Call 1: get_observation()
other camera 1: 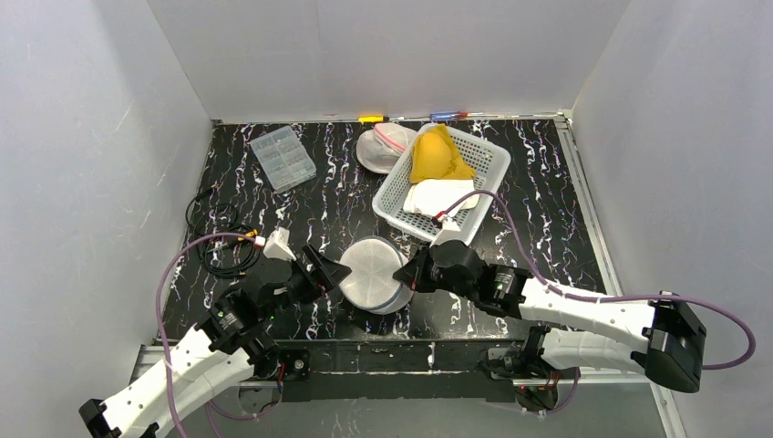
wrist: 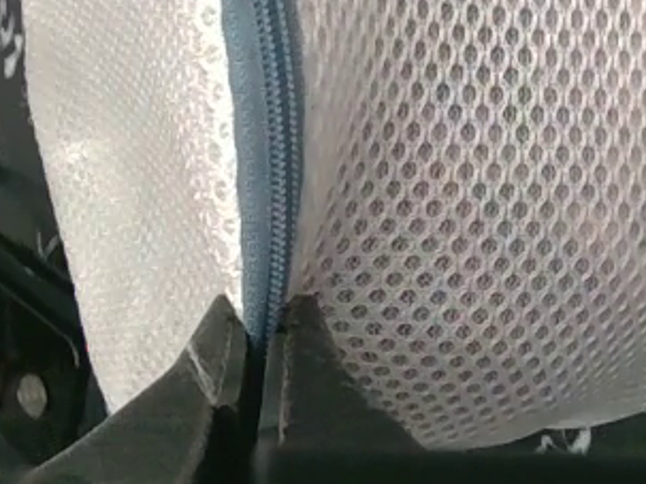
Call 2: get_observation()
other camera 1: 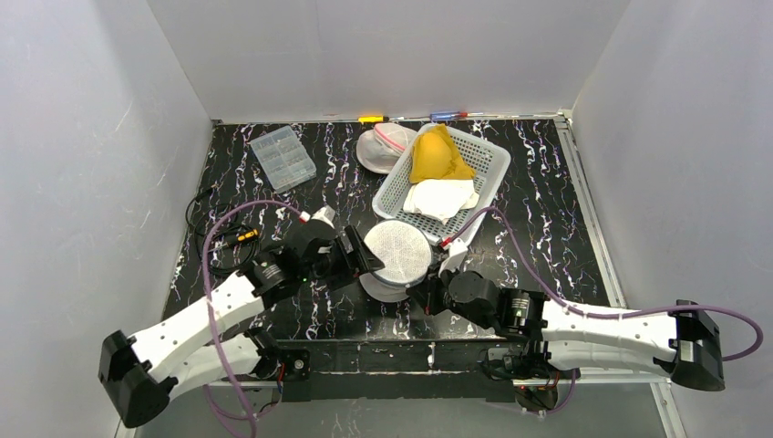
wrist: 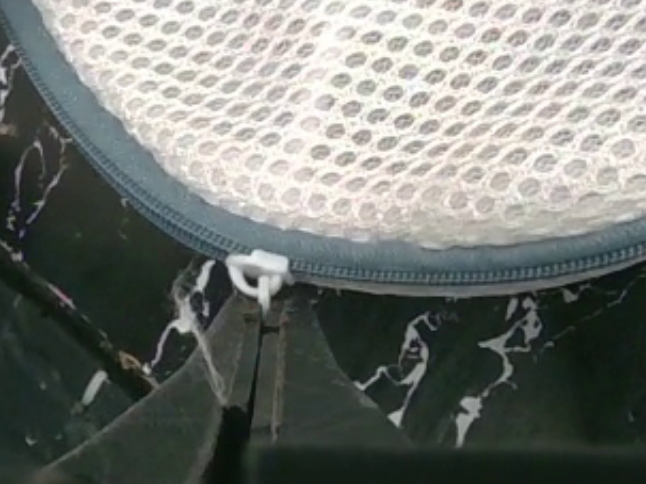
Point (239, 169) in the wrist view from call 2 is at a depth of 0.137 metres.
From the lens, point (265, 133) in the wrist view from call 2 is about 0.137 metres away.
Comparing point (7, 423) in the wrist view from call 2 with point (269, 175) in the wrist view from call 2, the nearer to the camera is point (269, 175) in the wrist view from call 2.
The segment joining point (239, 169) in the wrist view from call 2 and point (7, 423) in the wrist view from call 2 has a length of 0.239 metres.
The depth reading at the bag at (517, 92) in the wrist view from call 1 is 0.137 metres.
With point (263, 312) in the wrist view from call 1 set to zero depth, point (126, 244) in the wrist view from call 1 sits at 0.105 metres.
